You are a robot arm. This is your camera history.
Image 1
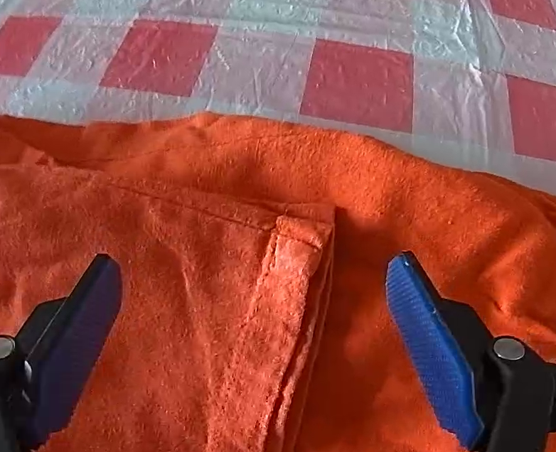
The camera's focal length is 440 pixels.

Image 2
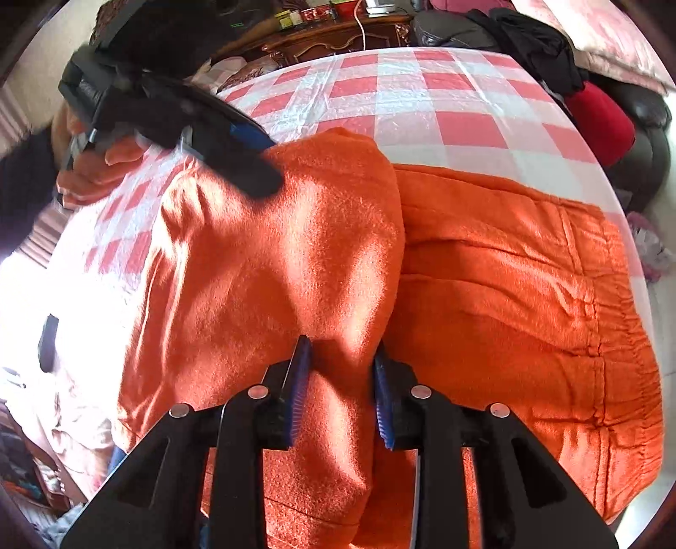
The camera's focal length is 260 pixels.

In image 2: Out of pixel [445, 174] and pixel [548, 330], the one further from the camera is pixel [445, 174].
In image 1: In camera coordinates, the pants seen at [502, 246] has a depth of 15.4cm.
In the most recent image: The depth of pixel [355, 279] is 11.0cm.
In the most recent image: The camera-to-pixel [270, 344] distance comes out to 12.7cm.
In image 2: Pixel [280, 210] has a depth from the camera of 13.3cm.
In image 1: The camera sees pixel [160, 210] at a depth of 16.8cm.
